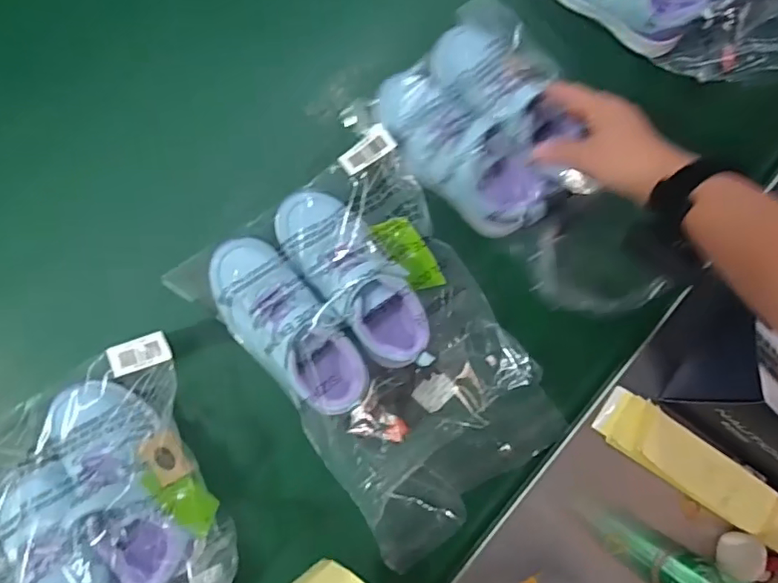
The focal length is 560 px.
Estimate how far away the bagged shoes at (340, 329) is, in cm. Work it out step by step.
Endpoints: (222, 240), (453, 535)
Physical size: about 34.9 cm
Size in the image = sqrt((453 - 222)^2 + (535 - 240)^2) = 375 px
Depth = focal length * physical size / size in the image = 560 * 34.9 / 375 = 52.1 cm
